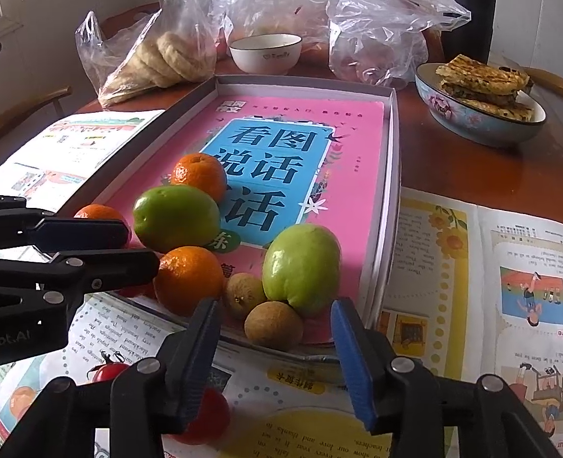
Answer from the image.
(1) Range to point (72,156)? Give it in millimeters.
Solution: Approximately 331 millimeters
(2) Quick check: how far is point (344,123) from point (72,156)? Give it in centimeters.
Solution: Approximately 33.7 centimeters
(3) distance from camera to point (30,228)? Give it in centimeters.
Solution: Approximately 11.8 centimeters
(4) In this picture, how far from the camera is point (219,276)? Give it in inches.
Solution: Approximately 6.2 inches
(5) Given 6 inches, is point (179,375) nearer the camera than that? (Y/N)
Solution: Y
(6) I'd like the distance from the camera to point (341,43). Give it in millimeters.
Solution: Approximately 372 millimeters
